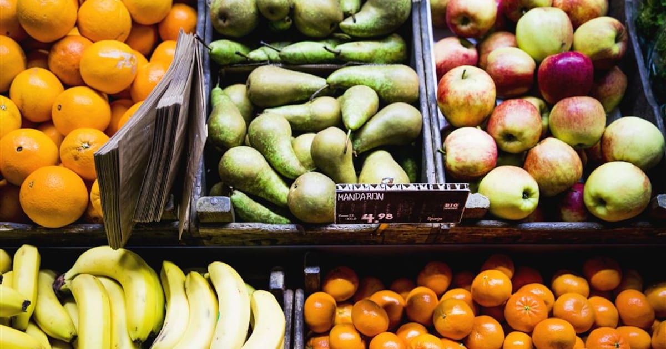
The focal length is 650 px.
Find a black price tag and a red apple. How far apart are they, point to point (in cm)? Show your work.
Black price tag: pixel (400, 203), depth ≈ 73.2 cm
Red apple: pixel (465, 96), depth ≈ 83.3 cm
Gap in the image plane ≈ 16.3 cm
Depth gap = 83.3 - 73.2 = 10.1 cm
Distance = √(gap in the image plane² + depth gap²) = √(16.3² + 10.1²) = 19.2 cm
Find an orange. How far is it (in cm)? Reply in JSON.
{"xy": [54, 196], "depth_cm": 73.2}
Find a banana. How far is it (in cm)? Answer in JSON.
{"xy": [129, 281], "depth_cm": 73.4}
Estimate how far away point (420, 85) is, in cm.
89.4
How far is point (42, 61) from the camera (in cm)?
86.7
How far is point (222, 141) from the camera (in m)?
0.82
